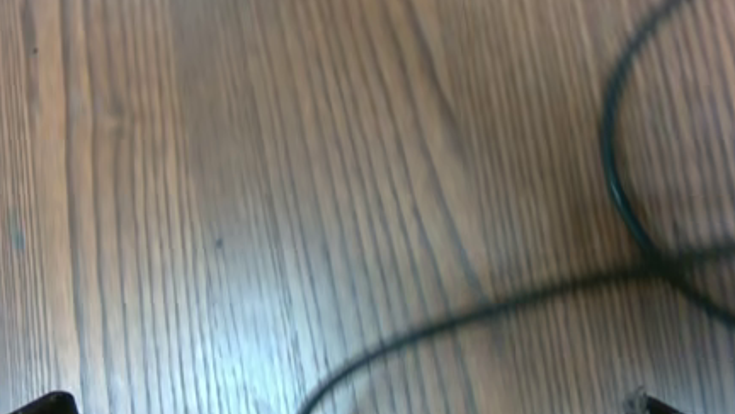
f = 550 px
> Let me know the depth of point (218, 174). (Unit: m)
approximately 0.242 m
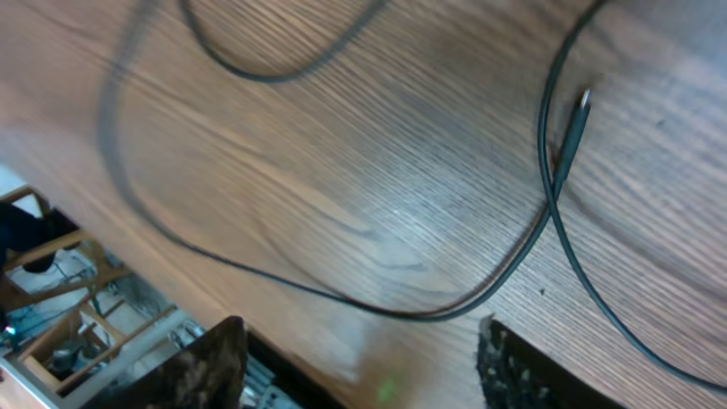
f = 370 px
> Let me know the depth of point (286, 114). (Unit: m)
approximately 0.229 m
